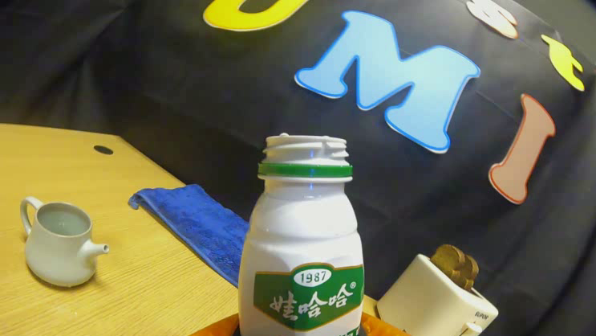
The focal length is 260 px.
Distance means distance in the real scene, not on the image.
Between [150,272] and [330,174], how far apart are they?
28.8 centimetres

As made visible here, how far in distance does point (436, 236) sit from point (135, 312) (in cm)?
56.6

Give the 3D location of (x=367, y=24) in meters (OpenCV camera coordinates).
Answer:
(0.166, -0.406, 0.521)

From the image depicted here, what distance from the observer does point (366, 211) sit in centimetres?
51.1

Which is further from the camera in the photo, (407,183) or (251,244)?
(407,183)

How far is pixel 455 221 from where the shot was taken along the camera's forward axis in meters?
0.487

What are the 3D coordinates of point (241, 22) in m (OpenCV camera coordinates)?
(-0.143, -0.444, 0.565)

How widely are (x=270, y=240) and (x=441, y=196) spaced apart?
0.517m

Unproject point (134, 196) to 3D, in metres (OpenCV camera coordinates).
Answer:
(-0.297, 0.048, 0.395)

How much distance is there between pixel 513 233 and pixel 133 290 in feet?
2.555

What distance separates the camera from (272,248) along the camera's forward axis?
0.086 meters

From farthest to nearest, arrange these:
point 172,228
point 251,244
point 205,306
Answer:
1. point 172,228
2. point 205,306
3. point 251,244

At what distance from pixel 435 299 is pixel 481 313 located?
0.282 feet

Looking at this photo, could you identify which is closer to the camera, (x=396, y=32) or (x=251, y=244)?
(x=251, y=244)

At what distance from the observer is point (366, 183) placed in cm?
51.1

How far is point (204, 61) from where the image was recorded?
579mm

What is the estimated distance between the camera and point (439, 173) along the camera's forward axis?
0.492 metres

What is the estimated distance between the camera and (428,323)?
0.875 ft

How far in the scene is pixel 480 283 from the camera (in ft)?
1.529

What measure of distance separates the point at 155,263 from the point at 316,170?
302mm

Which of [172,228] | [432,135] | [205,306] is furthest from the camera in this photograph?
[432,135]

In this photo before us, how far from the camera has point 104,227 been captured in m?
0.279

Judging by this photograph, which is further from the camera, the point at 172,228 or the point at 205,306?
the point at 172,228
